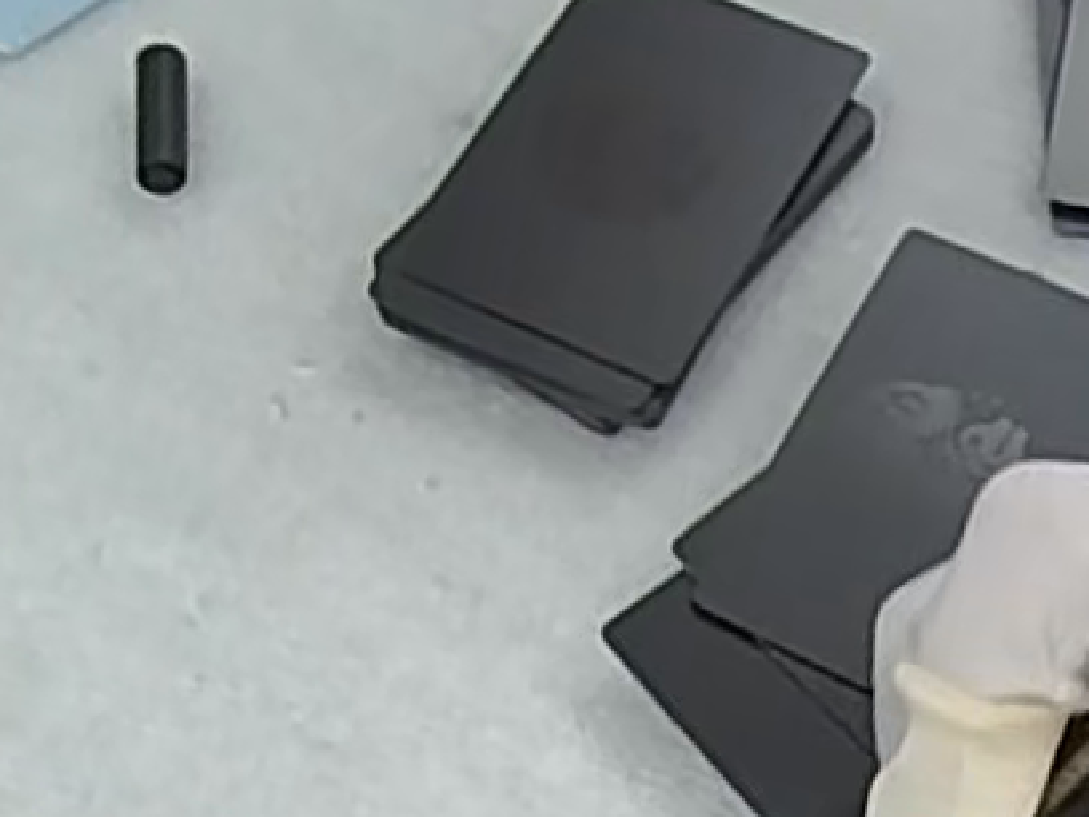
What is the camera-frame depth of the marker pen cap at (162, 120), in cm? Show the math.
Edges: (162, 42), (162, 198)
Physical span across the line of sight ≈ 3.0 cm
Span in pixels = 198 - 42 = 156 px
Focal length ≈ 1790 px
Distance = focal length * physical span / span in pixels = 1790 * 3.0 / 156 = 34.4 cm
